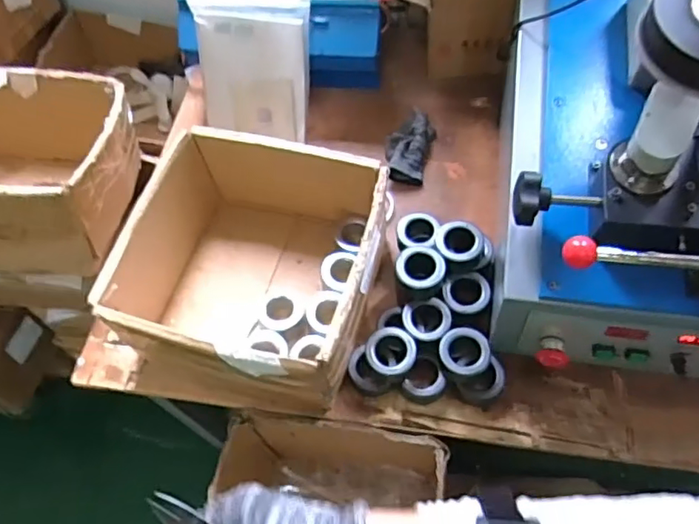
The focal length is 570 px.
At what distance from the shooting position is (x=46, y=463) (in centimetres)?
141.0

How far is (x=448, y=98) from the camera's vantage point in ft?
3.488

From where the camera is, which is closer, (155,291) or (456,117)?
(155,291)

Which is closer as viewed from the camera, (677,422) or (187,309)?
(677,422)

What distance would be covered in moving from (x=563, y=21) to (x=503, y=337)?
44.2 cm

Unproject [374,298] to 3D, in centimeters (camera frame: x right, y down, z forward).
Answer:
(3.8, 5.6, 87.6)

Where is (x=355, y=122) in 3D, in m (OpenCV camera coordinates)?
(0.012, -0.256, 1.050)

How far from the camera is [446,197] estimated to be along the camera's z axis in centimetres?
95.3

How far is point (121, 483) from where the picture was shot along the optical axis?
1.475 metres

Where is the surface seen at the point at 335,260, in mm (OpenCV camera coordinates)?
(-21, -3, 859)

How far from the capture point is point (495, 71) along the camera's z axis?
1.006m

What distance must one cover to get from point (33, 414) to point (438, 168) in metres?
1.147

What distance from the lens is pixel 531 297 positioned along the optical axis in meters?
0.667

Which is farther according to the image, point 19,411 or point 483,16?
point 19,411

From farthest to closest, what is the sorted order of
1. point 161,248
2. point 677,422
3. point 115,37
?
point 115,37 > point 161,248 > point 677,422

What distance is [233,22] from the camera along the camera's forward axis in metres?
0.909

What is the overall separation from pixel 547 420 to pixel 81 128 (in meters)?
0.950

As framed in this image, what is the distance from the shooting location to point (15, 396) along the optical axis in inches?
51.98

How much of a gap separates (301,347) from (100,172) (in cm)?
39.9

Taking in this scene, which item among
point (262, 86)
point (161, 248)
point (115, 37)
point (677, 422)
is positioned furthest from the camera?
point (115, 37)

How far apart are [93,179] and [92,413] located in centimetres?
86.1

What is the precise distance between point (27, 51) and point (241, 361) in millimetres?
890

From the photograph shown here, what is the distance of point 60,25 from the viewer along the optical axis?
4.040 ft
